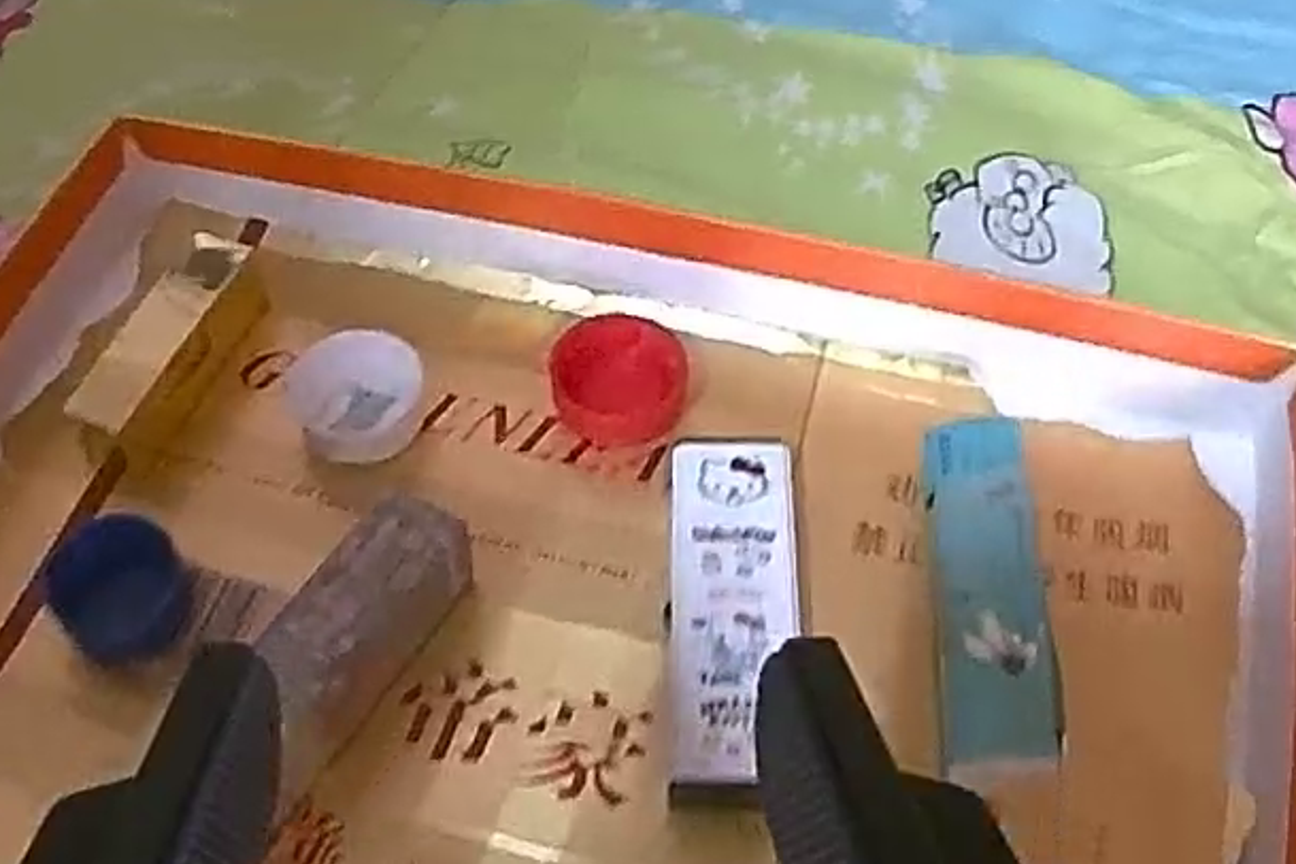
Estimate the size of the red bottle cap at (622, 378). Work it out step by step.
Actual size ≈ 3.1 cm
Edges: (550, 378), (688, 378)
Size in pixels = 688 - 550 = 138 px
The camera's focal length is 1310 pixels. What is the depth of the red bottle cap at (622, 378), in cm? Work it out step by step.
Depth = focal length × actual size / size in pixels = 1310 × 3.1 / 138 = 29.4 cm
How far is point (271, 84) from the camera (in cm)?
39.1
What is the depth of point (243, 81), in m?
0.394
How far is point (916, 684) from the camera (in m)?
0.244
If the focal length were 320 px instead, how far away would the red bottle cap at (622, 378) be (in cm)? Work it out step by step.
Depth = focal length × actual size / size in pixels = 320 × 3.1 / 138 = 7.2 cm
